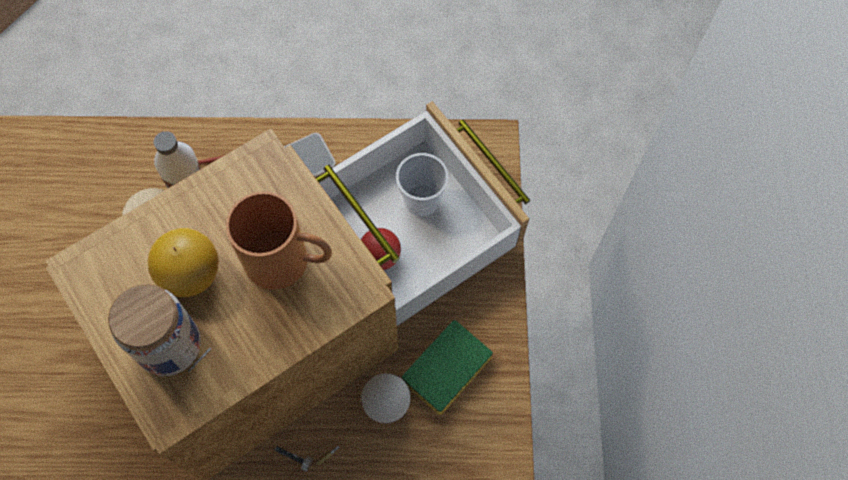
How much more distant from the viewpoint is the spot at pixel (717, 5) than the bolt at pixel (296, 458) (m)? 1.14m
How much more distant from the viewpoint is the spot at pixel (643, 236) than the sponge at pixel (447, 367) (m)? 0.32m
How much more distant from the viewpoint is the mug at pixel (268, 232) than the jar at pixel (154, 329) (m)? 0.16m
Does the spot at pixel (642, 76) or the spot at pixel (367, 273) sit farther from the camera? the spot at pixel (642, 76)
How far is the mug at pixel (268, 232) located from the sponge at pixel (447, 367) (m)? 0.33m
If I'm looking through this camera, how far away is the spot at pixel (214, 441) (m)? 1.09m
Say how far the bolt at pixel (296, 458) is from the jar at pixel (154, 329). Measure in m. 0.36m
